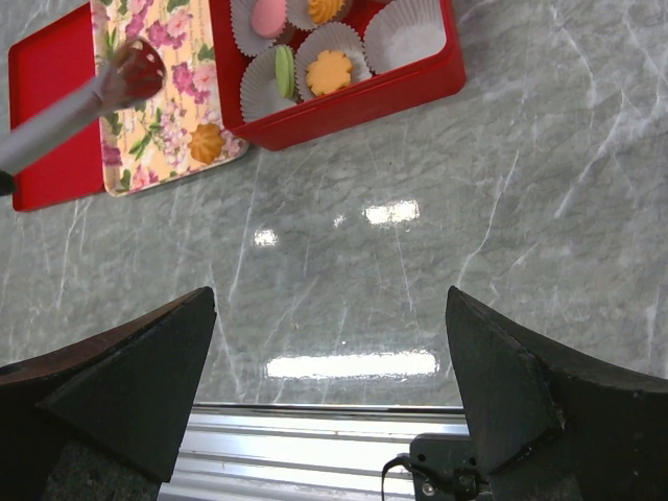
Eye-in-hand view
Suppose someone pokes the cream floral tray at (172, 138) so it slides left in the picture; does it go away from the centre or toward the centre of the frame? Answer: Away from the centre.
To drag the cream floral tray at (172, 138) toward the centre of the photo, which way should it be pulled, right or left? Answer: Right.
